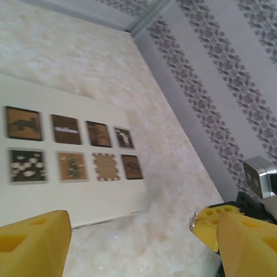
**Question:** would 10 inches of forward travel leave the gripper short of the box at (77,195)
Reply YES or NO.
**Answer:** NO

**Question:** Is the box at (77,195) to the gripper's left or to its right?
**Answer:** left

